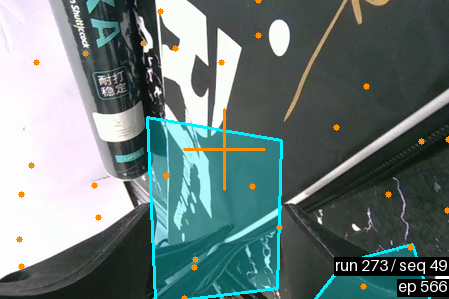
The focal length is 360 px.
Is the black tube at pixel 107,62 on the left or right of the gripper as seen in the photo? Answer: left
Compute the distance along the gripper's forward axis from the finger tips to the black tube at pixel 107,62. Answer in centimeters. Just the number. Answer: 20.8
